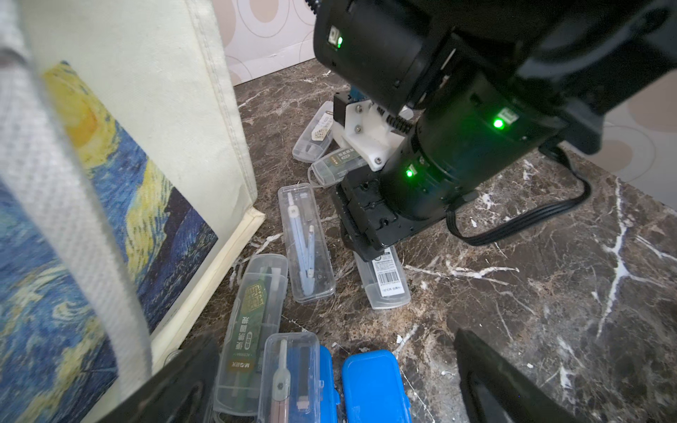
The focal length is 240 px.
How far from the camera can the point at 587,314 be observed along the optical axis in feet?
0.83

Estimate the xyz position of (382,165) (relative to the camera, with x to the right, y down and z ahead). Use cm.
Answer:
(3.7, -3.4, 18.9)

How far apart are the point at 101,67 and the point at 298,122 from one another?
30.7cm

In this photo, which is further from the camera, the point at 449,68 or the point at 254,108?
the point at 254,108

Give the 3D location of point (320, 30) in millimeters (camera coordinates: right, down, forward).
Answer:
(-8, -84, 118)

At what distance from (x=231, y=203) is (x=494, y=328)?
0.939 feet

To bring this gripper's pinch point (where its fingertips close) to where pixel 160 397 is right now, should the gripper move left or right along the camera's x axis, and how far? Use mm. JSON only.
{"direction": "left", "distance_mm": 49}

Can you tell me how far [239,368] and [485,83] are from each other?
0.25 m

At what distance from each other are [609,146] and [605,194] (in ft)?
0.44

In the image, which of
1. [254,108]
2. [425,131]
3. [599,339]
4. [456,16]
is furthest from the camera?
[254,108]

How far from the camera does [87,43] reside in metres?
0.10

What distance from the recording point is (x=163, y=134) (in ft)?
0.47

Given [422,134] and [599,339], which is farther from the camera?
[599,339]

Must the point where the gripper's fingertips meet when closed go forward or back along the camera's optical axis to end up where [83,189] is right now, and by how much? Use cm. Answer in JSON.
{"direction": "back", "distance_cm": 3.1}

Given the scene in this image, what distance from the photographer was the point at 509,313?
0.25 m

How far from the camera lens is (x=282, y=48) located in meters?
0.51

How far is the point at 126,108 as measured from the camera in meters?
0.12

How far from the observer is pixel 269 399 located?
0.18 metres

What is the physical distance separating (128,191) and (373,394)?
216 mm

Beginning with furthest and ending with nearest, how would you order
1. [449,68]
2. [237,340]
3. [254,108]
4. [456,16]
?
[254,108]
[237,340]
[449,68]
[456,16]

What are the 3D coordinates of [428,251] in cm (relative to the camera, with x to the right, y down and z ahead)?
(11.0, 4.6, 28.3)

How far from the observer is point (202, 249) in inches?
7.79

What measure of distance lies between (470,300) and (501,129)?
20.8cm

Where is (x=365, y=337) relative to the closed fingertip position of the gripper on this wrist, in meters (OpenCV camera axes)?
(0.029, 0.065, 0.135)

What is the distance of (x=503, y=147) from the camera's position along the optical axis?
0.11m

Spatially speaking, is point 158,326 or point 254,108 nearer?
point 158,326

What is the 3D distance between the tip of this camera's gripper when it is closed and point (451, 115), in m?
0.11
